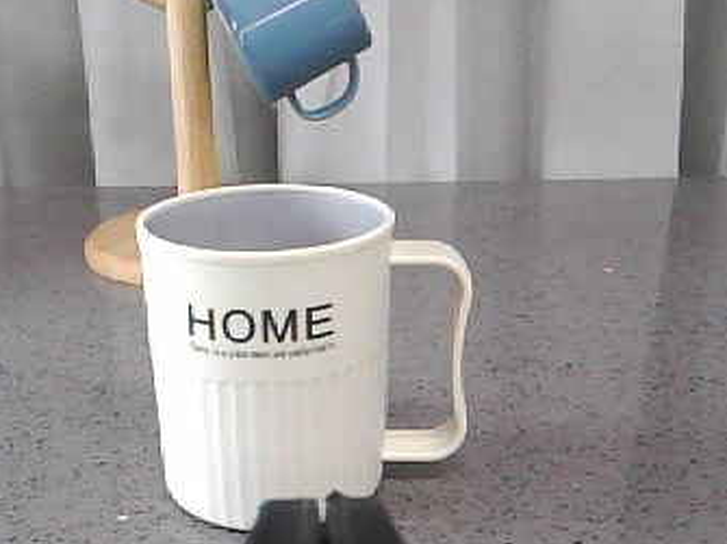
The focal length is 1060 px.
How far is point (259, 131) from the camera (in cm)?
75.5
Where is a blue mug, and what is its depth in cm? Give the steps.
Location: (289, 11)
Opposite edges: (246, 63), (358, 7)
Apparent span = √((358 - 246)² + (63 - 7)²) = 125 px
Actual span ≈ 6.6 cm
Depth = focal length · actual span / apparent span = 1060 · 6.6 / 125 = 56.0 cm
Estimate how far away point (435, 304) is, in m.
0.529
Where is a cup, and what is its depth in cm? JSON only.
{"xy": [265, 276], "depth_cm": 30.4}
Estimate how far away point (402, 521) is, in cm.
34.9
